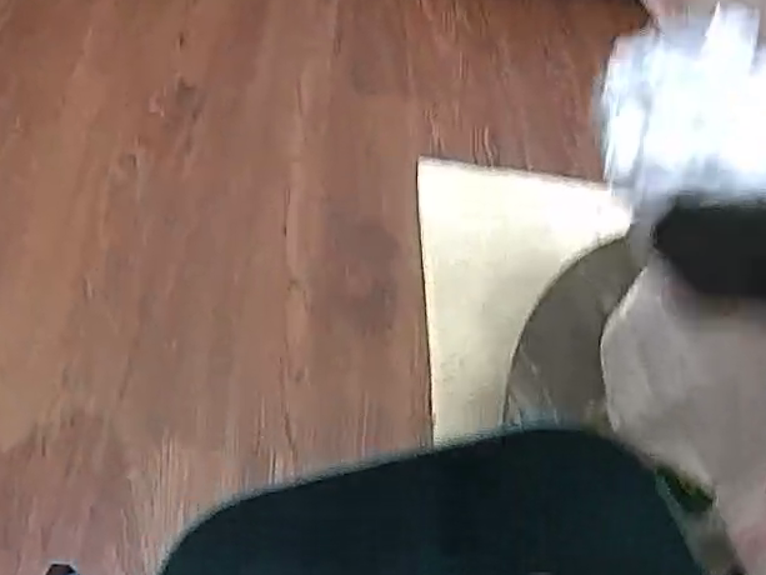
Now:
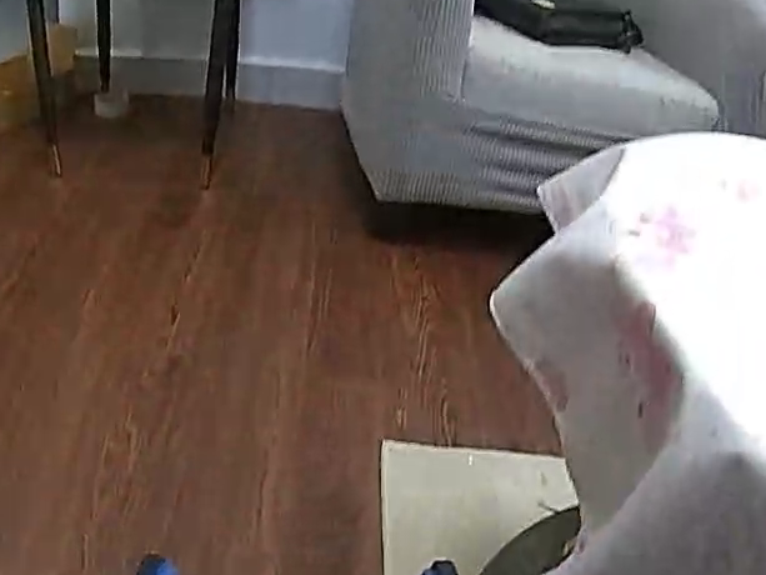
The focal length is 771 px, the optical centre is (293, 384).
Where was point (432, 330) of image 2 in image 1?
[468, 53]
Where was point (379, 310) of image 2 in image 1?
[409, 33]
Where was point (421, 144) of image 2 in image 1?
out of view
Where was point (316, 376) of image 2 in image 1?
[343, 96]
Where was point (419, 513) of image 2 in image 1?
[462, 236]
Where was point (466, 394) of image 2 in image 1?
[509, 118]
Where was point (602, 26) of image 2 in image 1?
out of view
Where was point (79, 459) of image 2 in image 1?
[79, 190]
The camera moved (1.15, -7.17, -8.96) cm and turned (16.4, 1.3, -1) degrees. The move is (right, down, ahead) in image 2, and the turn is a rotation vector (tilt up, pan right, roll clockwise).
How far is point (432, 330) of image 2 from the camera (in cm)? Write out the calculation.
Same point in image 1: (468, 53)
Lens distortion: too large to triangulate
Depth ≈ 112.6 cm
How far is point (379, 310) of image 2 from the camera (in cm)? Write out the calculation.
Same point in image 1: (409, 33)
Lens distortion: too large to triangulate
Depth ≈ 115.2 cm
